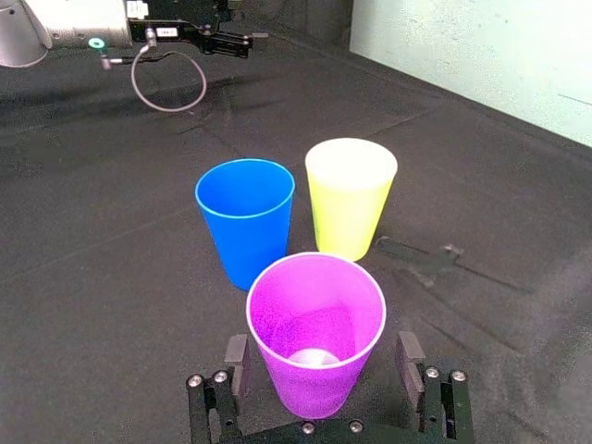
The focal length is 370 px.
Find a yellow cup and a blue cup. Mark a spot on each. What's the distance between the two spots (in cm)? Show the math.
Yellow cup: at (350, 171), depth ≈ 25.3 cm
Blue cup: at (243, 194), depth ≈ 27.2 cm
Gap across the image ≈ 7.8 cm
Depth gap = 27.2 − 25.3 = 1.9 cm
Distance = √(gap across the image² + depth gap²) = √(7.8² + 1.9²) = 8.0 cm
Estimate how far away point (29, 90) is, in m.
0.554
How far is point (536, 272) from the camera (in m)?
0.289
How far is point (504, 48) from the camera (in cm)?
70.8
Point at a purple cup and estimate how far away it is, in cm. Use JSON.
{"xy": [315, 305], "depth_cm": 21.3}
